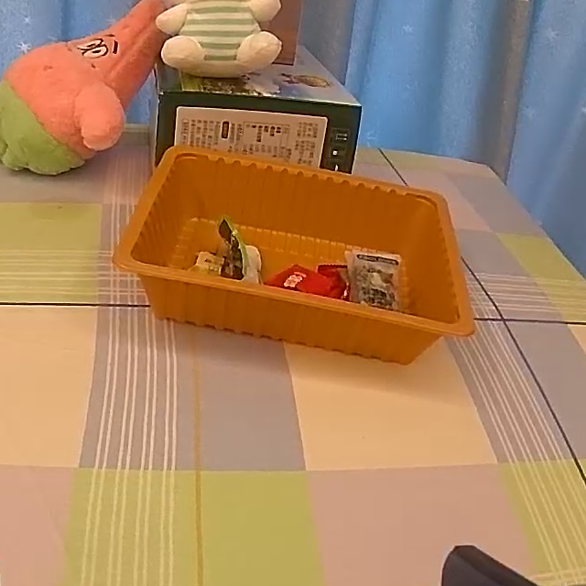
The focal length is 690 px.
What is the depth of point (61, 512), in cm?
39.9
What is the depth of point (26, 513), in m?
0.40
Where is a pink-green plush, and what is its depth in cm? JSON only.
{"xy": [65, 98], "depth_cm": 66.3}
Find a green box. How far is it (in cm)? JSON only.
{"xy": [256, 130], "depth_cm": 64.8}
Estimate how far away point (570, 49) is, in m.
0.82
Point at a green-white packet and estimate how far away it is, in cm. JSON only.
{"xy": [235, 249], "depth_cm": 57.5}
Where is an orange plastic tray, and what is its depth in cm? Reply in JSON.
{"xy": [449, 264], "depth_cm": 54.2}
